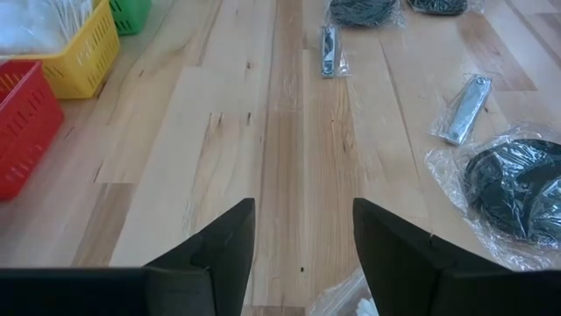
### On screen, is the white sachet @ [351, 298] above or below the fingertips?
below

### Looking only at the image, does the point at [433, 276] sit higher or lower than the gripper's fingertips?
lower

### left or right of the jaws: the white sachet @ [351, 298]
right

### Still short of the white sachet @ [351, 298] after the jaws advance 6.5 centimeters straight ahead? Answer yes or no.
no

